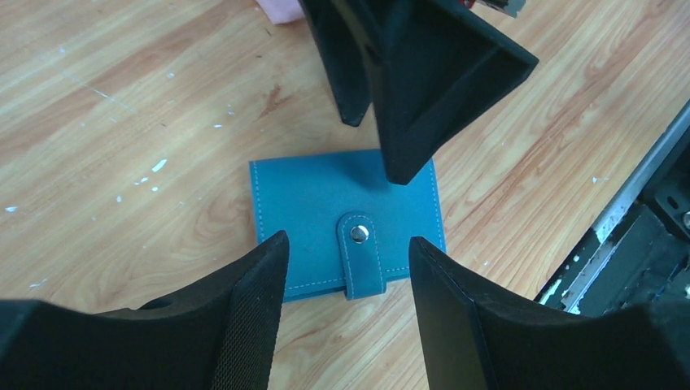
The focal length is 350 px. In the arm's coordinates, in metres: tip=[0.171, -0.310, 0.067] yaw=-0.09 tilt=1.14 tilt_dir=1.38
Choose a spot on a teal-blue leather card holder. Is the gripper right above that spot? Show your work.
Teal-blue leather card holder: at (351, 217)
Going straight down, the gripper lands at: (335, 251)
Error right in the image ≈ 0.008 m
Error up in the image ≈ 0.017 m
Image right, in the arm's axes = (cos(yaw), sin(yaw)) = (cos(-0.09), sin(-0.09)) = (0.996, -0.090)
Image up, in the arm's axes = (-sin(yaw), cos(yaw)) = (0.090, 0.996)
Move = error right × image right + error up × image up = 0.008 × (0.996, -0.090) + 0.017 × (0.090, 0.996) = (0.009, 0.016) m
New position = tip + move = (0.171, -0.310) + (0.009, 0.016) = (0.180, -0.294) m
Distance to move = √(0.009² + 0.016²) = 0.018 m
Lined up (within 0.02 m)? 0.018 < 0.02, so yes
